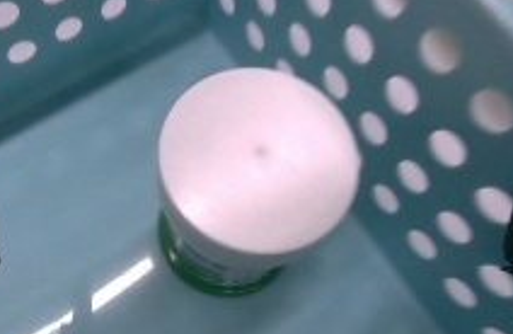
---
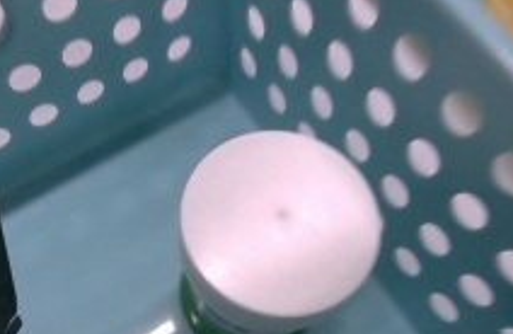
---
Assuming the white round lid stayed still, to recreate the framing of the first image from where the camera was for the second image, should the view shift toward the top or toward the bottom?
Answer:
toward the bottom
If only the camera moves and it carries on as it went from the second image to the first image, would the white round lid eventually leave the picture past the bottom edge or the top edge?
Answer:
the top edge
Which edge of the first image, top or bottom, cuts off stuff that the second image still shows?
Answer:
top
